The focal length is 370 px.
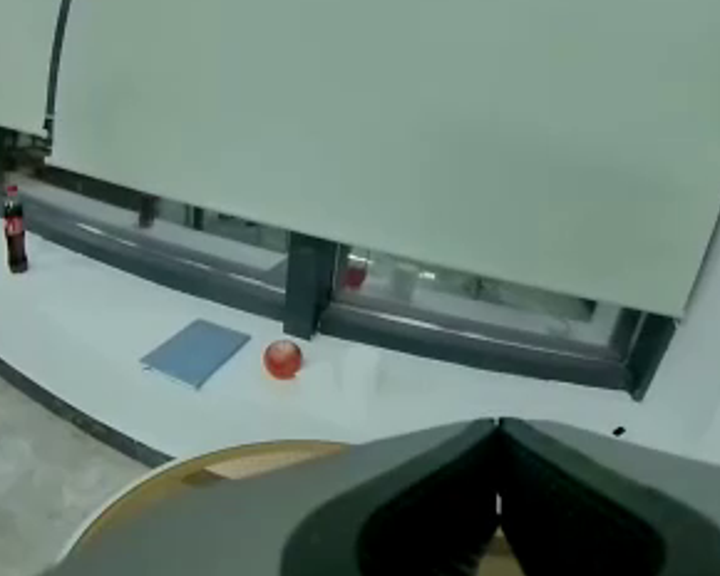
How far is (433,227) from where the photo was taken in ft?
2.411

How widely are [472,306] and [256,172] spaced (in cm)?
71.2

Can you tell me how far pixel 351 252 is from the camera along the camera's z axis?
1111 mm

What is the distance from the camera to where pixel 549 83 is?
56.9 cm

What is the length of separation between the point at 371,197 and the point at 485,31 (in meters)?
0.391

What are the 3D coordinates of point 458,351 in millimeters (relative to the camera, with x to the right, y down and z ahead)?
(241, 166, 940)

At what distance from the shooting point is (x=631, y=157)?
0.568 meters

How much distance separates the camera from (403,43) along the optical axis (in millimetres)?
623

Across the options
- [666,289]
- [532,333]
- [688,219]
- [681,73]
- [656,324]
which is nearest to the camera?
[681,73]

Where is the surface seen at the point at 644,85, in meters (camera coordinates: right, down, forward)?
(0.519, -0.394, 0.510)

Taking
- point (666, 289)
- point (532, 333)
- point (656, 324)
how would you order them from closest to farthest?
point (666, 289) → point (656, 324) → point (532, 333)

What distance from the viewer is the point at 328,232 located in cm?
80.1

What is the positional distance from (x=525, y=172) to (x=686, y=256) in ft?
1.385

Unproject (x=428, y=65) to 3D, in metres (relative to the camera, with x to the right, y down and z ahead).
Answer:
(0.104, -0.413, 0.625)

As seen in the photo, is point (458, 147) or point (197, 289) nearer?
point (458, 147)

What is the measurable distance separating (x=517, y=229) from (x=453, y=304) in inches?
19.00

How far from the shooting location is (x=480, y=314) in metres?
1.089

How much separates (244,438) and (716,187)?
1070 mm

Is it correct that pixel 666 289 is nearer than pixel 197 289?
Yes

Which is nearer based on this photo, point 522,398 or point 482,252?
point 482,252

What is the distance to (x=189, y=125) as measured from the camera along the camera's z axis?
2.654 feet

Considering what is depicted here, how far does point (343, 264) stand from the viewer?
3.529 feet

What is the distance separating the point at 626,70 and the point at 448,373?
79.7cm
